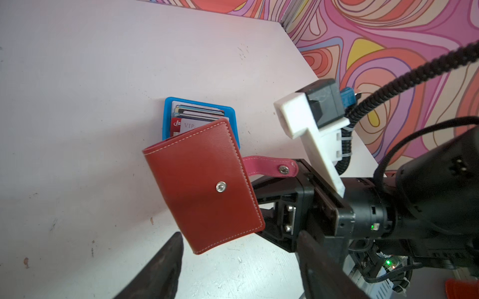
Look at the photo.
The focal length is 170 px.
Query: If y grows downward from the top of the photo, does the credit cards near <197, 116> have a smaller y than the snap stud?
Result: Yes
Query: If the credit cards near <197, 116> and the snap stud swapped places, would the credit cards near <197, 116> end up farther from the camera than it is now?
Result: No
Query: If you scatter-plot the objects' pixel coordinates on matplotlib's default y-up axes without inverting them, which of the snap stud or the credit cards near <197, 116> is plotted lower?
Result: The credit cards
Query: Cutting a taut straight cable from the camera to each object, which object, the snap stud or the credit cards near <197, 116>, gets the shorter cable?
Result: The snap stud
